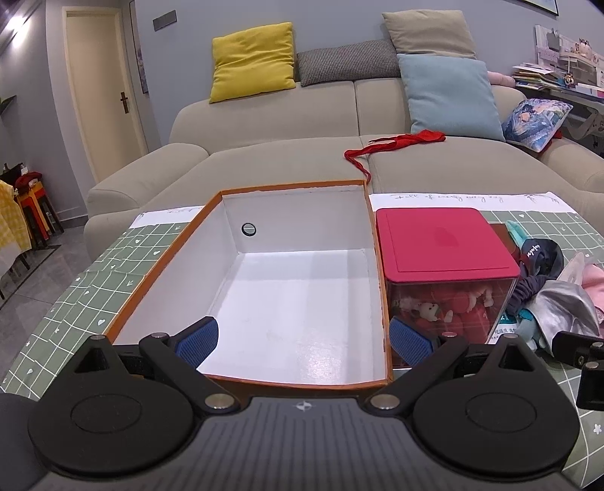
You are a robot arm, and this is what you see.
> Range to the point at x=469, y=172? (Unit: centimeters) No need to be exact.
64 centimeters
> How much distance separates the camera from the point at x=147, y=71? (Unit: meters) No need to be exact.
1.25 meters
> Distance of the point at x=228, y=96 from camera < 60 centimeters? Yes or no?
no
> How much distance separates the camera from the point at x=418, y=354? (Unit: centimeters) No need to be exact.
10 centimeters
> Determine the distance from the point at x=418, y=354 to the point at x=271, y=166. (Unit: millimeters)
820 millimeters
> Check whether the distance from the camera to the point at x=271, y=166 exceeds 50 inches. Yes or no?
no
